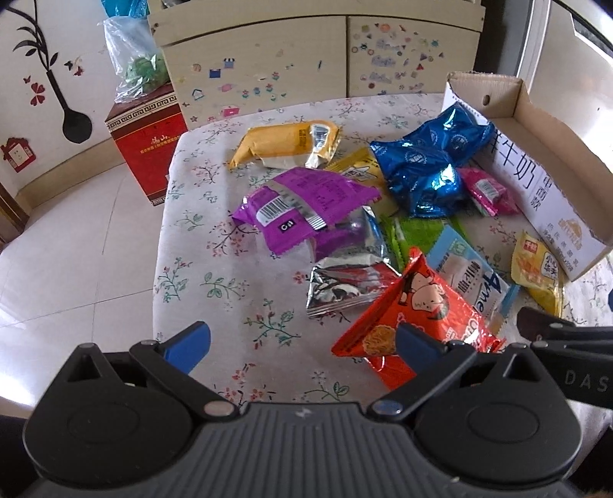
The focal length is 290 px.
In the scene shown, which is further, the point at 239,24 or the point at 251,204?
the point at 239,24

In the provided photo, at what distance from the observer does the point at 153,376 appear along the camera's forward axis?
2.78 inches

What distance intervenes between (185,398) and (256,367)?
5.36 inches

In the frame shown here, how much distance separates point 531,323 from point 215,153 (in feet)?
1.23

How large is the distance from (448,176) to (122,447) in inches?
10.60

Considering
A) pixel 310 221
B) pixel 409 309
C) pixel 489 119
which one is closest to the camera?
pixel 409 309

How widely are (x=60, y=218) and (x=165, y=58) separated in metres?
0.84

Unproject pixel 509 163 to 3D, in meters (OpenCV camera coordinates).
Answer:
(0.229, -0.103, 0.243)

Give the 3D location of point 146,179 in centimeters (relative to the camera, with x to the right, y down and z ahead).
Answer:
(-39.8, -19.8, 63.1)

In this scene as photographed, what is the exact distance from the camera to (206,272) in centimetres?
24.1

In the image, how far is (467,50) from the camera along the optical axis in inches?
13.79

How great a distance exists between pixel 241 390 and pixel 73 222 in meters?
0.93

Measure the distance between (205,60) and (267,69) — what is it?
0.09 m

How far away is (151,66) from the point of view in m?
0.46

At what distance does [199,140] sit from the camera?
0.38m

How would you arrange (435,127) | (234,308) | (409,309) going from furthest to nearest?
(435,127), (234,308), (409,309)

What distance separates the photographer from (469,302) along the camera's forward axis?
7.57 inches

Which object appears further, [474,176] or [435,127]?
[435,127]

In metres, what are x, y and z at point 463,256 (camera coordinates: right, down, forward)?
(0.127, 0.000, 0.201)

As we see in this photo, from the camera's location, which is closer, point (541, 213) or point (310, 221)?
point (310, 221)

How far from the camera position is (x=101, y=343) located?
496mm

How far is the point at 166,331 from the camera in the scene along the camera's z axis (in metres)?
0.21

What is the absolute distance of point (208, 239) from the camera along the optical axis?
0.858ft
